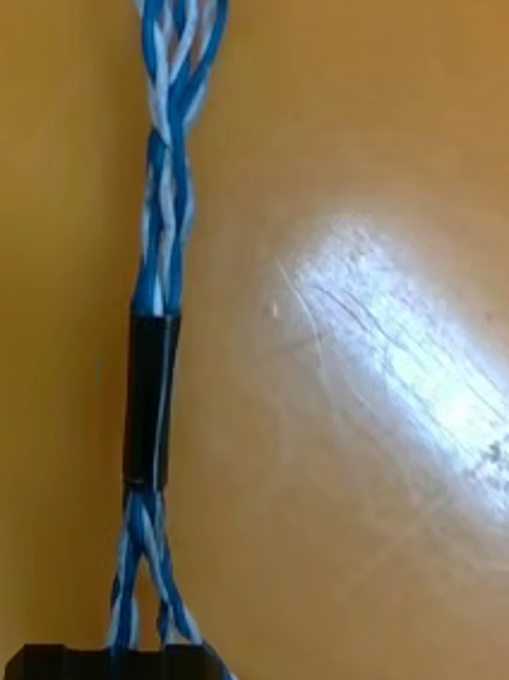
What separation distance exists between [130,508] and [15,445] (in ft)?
0.05

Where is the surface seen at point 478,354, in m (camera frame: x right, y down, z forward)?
(0.026, 0.001, 0.117)

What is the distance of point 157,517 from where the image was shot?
0.11 meters

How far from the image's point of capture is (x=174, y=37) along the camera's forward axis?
94 millimetres

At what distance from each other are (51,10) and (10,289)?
29 mm

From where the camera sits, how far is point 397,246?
4.27 inches

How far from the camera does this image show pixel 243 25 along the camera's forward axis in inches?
3.74

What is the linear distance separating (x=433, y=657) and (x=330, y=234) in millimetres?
58

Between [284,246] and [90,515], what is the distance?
1.45 inches

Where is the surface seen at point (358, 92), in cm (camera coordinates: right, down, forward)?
(1.1, -2.6, 10.1)

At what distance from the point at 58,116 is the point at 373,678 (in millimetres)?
81

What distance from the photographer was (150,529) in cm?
11.0

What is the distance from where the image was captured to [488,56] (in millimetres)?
104

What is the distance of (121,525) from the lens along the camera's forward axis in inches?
4.29

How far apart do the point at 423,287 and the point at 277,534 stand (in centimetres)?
3.3

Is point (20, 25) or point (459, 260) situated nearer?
point (20, 25)

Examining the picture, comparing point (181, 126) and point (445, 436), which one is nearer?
point (181, 126)

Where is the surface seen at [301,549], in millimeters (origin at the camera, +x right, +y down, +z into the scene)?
(5, 24, 118)

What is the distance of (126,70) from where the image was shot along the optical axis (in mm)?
93

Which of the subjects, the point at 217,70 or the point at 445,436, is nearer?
the point at 217,70

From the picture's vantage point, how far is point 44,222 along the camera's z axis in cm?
9.5
